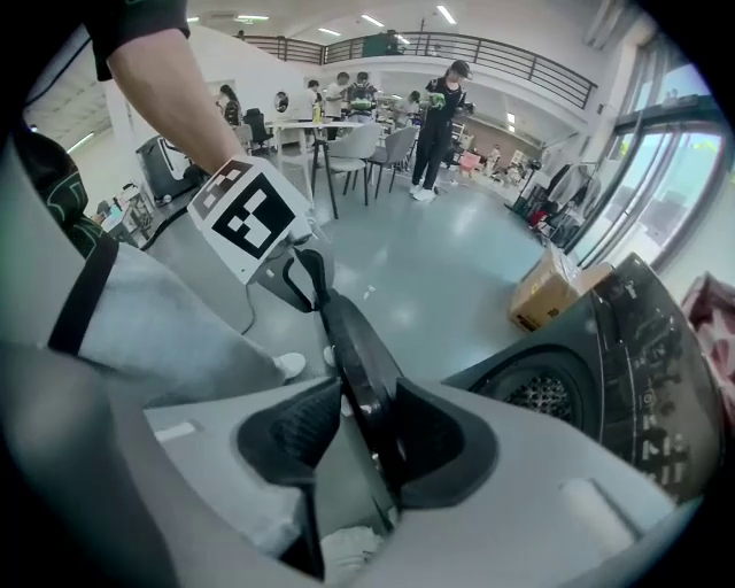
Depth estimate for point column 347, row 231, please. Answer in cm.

about 134.2cm

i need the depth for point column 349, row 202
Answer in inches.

about 65.6in

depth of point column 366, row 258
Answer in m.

about 1.173m

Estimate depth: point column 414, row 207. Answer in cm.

about 185.3cm

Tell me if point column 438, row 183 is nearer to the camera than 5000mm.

yes

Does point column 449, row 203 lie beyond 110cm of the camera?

yes

